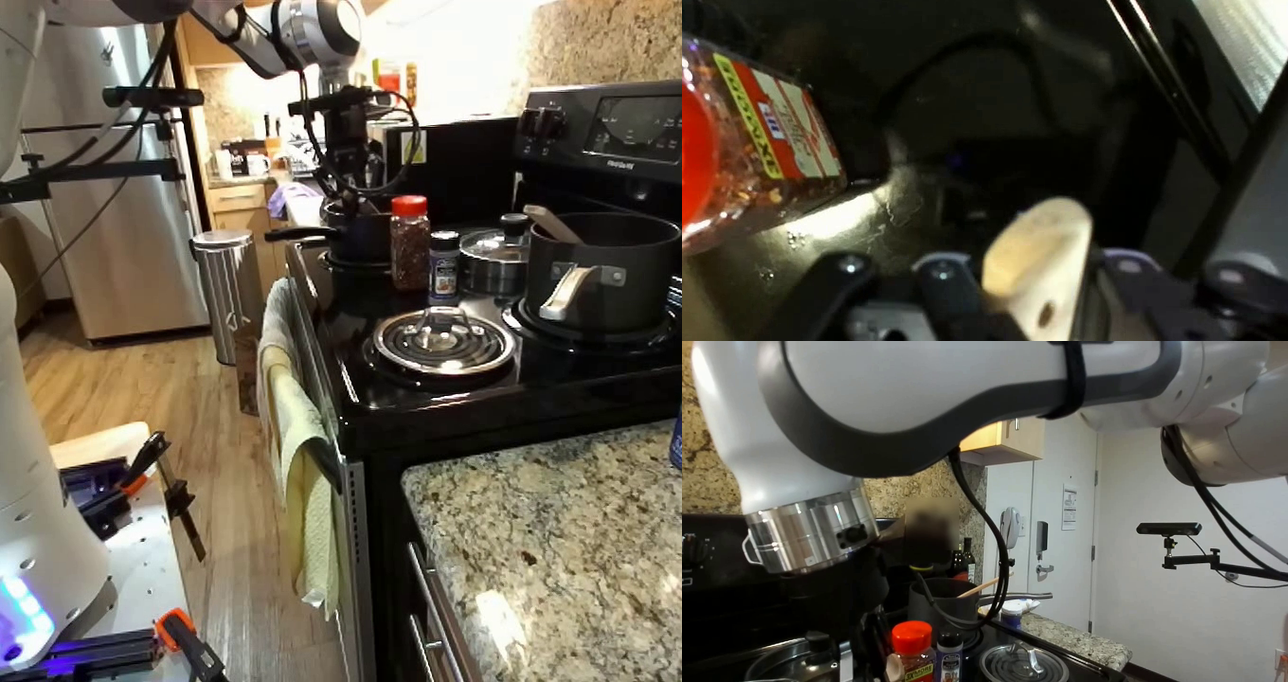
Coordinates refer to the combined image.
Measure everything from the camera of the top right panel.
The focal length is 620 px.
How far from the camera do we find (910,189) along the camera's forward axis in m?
0.29

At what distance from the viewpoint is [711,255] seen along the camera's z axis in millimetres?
299

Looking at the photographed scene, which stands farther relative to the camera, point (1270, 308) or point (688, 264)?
point (688, 264)

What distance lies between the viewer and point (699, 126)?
151 millimetres

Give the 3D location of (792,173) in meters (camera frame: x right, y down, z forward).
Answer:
(-0.064, 0.001, 0.201)

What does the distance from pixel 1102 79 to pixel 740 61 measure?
15.7cm

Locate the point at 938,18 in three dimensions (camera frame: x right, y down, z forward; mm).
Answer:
(-22, -69, 285)

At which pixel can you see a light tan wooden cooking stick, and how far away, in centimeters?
(1032,252), 13.5 centimeters

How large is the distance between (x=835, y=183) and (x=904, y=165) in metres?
0.04

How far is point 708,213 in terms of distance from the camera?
16.1 cm

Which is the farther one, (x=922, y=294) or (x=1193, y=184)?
(x=1193, y=184)

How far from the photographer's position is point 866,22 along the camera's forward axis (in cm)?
28.6

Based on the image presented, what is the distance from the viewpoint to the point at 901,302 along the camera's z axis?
11.3 centimetres

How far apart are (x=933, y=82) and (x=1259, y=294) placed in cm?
19.1

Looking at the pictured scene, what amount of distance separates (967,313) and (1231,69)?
8.28 inches

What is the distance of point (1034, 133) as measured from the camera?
0.941 feet

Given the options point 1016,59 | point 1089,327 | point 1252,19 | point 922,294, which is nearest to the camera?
point 922,294

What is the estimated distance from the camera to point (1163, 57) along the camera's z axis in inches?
11.00
